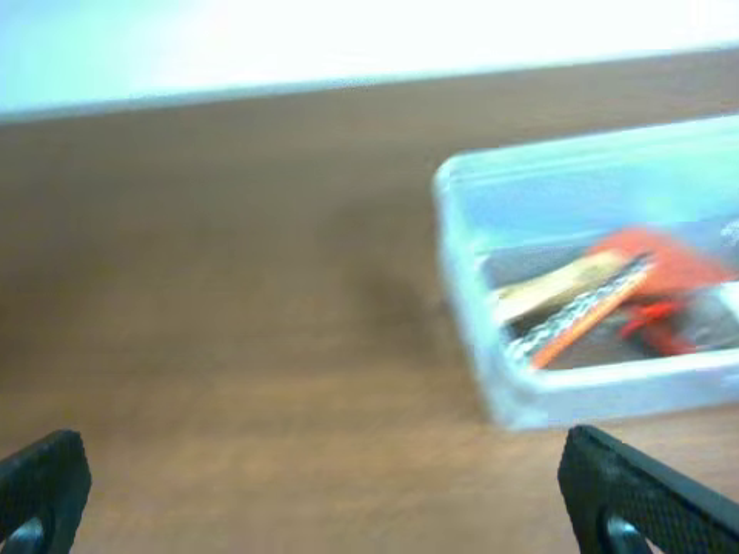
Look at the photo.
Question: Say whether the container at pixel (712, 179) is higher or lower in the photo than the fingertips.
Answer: Higher.

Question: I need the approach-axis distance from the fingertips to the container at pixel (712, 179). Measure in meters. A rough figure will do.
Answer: Roughly 0.32 meters.

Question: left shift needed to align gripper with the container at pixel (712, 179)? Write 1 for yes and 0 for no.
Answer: 0

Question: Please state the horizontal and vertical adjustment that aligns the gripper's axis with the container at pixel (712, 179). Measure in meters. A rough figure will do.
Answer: Right: 0.31 meters, down: 0.03 meters.

